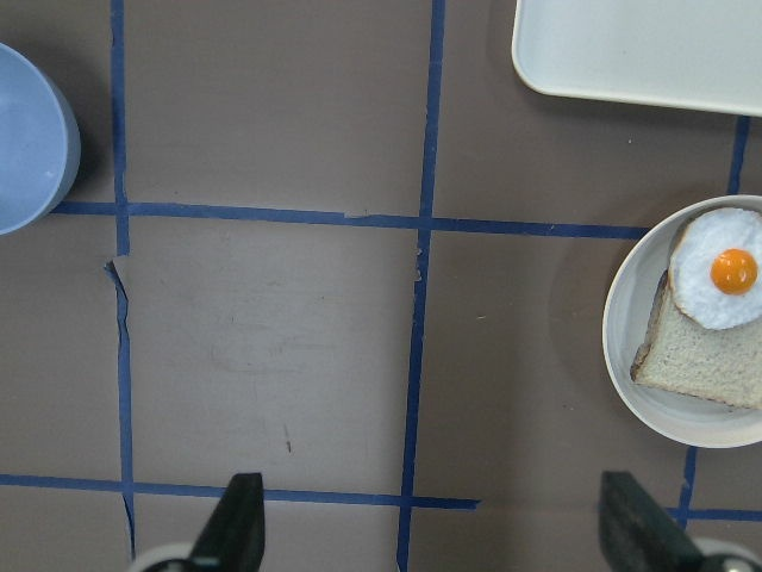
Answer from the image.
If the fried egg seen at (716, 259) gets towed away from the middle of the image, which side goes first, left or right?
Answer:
Right
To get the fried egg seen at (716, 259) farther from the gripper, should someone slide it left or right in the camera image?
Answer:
Right
